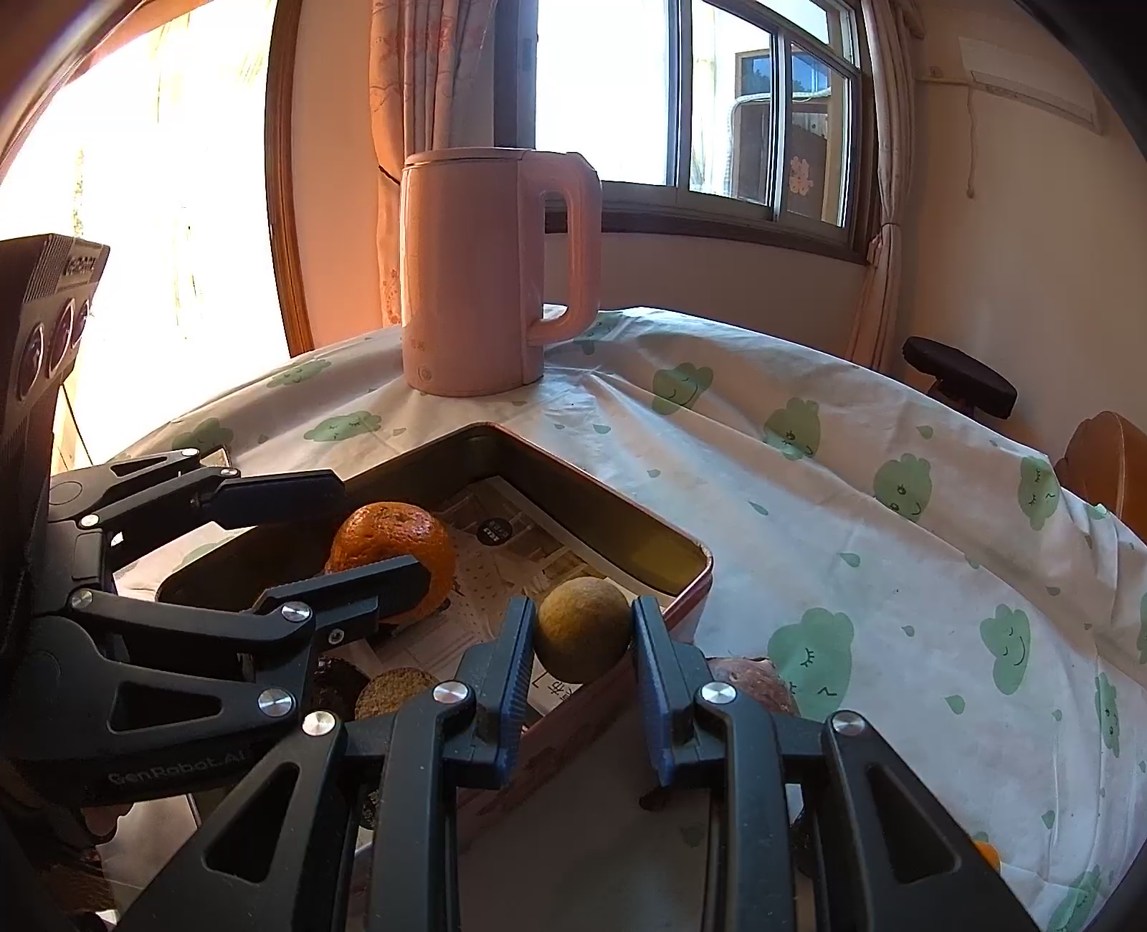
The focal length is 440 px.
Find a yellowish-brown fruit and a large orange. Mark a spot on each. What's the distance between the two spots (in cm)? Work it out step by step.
Yellowish-brown fruit: at (583, 632), depth ≈ 10.6 cm
Large orange: at (384, 529), depth ≈ 14.2 cm
Offset across the image ≈ 7.2 cm
Depth offset = 14.2 - 10.6 = 3.6 cm
Distance = √(offset across the image² + depth offset²) = √(7.2² + 3.6²) = 8.0 cm
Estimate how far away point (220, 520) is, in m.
0.120
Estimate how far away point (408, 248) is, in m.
0.311
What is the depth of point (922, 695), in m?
0.141
